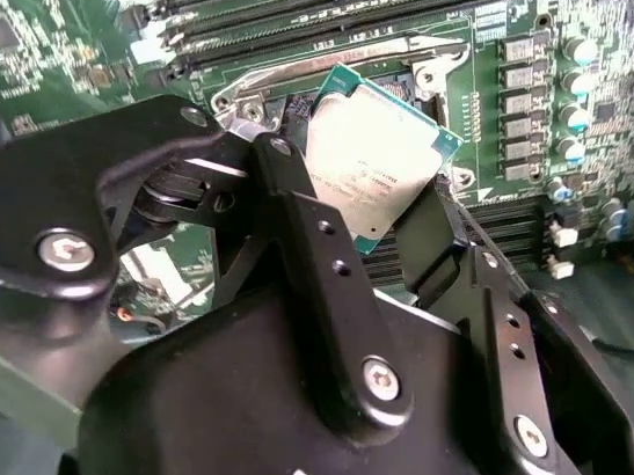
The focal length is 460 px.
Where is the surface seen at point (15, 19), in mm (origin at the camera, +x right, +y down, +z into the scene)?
(-114, -82, 175)

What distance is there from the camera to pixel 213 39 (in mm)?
173

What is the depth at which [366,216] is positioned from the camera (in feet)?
0.53

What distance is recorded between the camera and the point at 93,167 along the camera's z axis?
78 millimetres

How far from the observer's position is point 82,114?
0.20m

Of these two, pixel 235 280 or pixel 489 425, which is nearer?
pixel 489 425

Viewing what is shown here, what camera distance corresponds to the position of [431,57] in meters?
0.17

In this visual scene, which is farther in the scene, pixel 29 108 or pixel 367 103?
pixel 29 108

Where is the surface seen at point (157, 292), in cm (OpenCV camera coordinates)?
(-8.9, 3.1, 25.9)

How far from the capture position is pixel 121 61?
18.3 cm

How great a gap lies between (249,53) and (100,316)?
137mm

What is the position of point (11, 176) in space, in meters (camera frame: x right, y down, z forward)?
(-0.044, -0.009, 0.068)

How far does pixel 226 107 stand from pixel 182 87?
0.02 metres

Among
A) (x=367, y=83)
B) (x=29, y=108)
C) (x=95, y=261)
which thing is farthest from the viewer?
(x=29, y=108)

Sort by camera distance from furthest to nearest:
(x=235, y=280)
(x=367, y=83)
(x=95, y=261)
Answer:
(x=367, y=83) → (x=235, y=280) → (x=95, y=261)

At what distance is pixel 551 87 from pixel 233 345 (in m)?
0.17

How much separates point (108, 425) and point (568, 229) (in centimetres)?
20.4

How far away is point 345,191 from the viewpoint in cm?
15.5

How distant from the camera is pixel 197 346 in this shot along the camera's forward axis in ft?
0.21

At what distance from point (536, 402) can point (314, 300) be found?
4.3 cm

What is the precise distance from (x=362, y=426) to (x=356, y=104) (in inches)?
3.97

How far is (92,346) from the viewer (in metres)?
0.07

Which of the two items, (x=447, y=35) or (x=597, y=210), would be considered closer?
(x=447, y=35)
